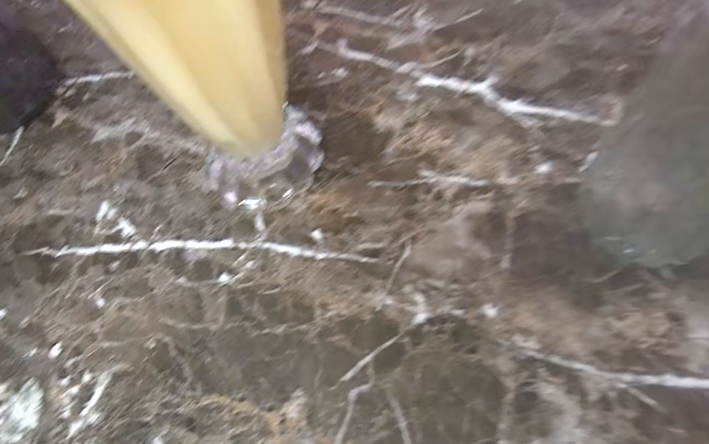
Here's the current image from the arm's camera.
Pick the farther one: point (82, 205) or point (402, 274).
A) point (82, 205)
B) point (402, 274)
A

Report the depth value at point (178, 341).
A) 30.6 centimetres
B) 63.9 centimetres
A

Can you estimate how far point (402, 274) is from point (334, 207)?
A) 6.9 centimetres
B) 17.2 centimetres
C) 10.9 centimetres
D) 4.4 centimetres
A

